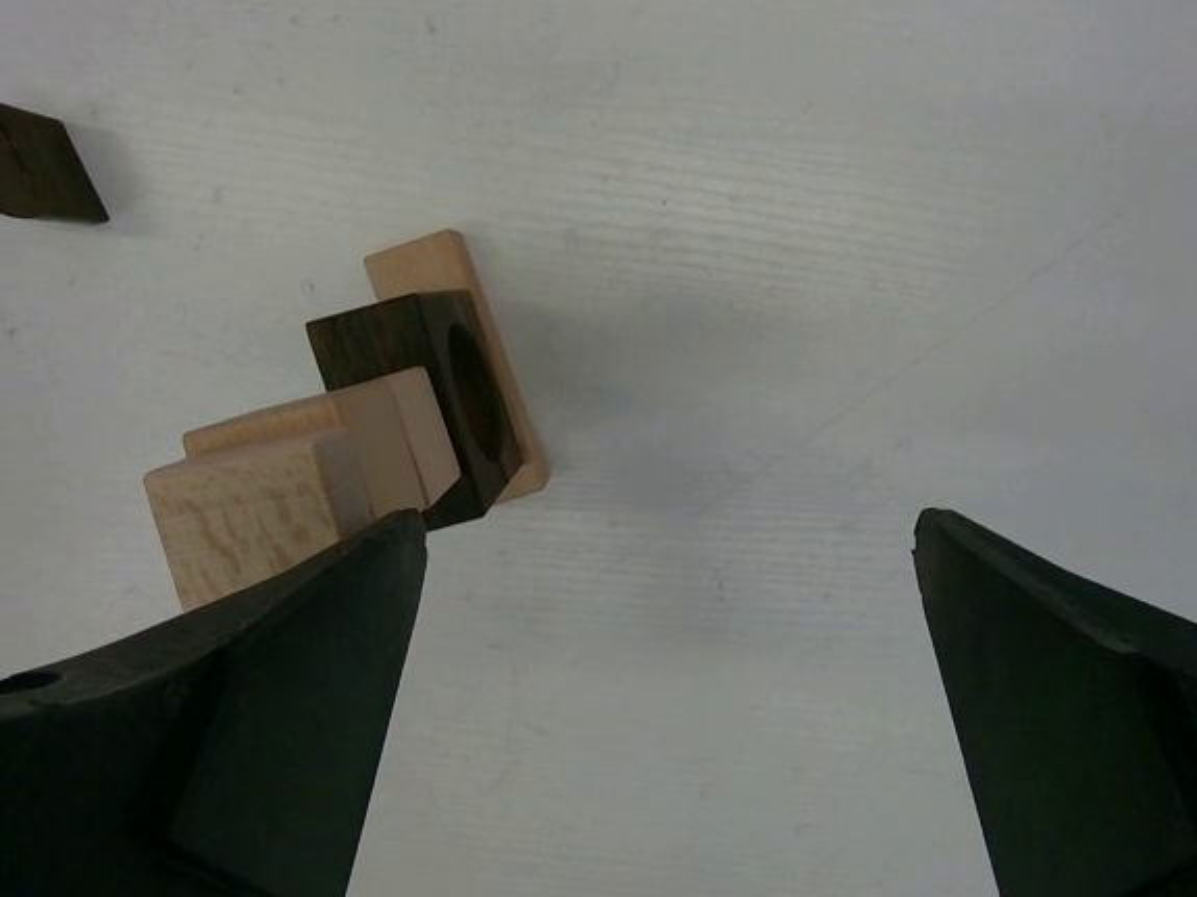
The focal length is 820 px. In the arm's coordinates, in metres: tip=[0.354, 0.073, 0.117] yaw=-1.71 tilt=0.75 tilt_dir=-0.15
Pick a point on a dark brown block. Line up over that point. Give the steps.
Dark brown block: at (44, 177)
Spot straight below the gripper: (675, 413)
Error right in the image ≈ -0.190 m
Error up in the image ≈ 0.074 m
Image right, in the arm's axes = (cos(yaw), sin(yaw)) = (cos(-1.71), sin(-1.71)) = (-0.139, -0.990)
Image up, in the arm's axes = (-sin(yaw), cos(yaw)) = (0.990, -0.139)
Move = error right * image right + error up * image up = -0.190 * (-0.139, -0.990) + 0.074 * (0.990, -0.139) = (0.100, 0.178) m
Goal = tip + move = (0.354, 0.073) + (0.100, 0.178) = (0.454, 0.251) m
Distance to move = sqrt(0.100^2 + 0.178^2) = 0.204 m
Lined up to begin with (within 0.02 m)? 0.204 >= 0.02, so no
